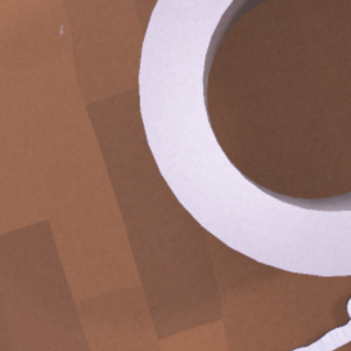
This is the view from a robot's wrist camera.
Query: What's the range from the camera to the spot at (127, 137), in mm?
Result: approximately 252 mm
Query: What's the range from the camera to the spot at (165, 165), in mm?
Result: approximately 203 mm
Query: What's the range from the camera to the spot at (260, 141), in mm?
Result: approximately 249 mm
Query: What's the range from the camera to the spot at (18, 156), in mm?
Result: approximately 256 mm
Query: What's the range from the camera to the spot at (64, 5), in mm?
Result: approximately 252 mm
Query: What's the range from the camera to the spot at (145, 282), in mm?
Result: approximately 254 mm
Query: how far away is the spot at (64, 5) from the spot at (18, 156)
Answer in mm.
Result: approximately 59 mm
